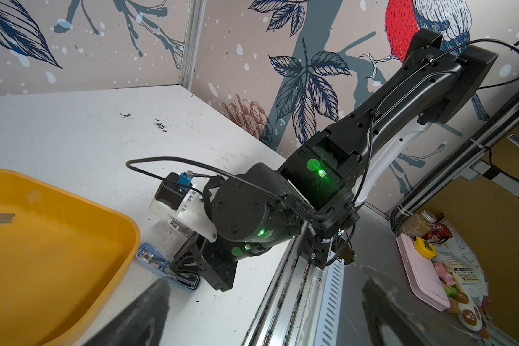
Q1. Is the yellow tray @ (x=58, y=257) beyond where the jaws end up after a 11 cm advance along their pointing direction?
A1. yes

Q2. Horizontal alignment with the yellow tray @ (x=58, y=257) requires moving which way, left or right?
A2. left

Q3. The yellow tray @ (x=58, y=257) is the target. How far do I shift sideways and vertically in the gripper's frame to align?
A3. 29.3 cm left, 14.0 cm down

